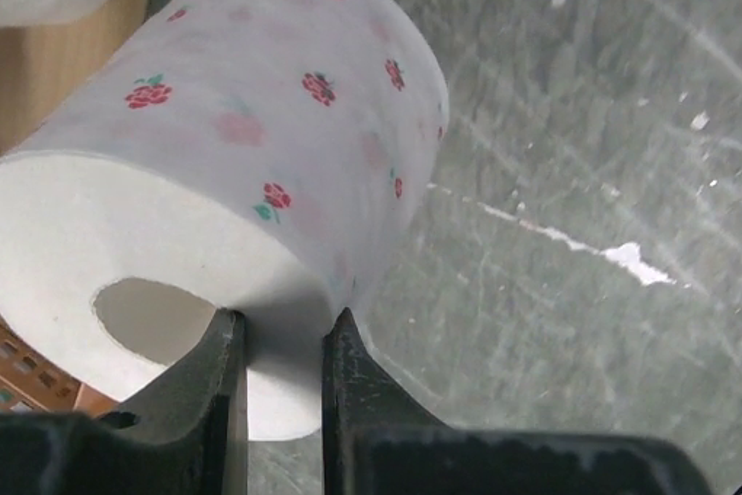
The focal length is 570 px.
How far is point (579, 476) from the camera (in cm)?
3.1
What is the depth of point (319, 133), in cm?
13.0
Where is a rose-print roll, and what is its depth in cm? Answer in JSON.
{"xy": [240, 163], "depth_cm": 11.4}
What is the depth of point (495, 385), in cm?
38.1
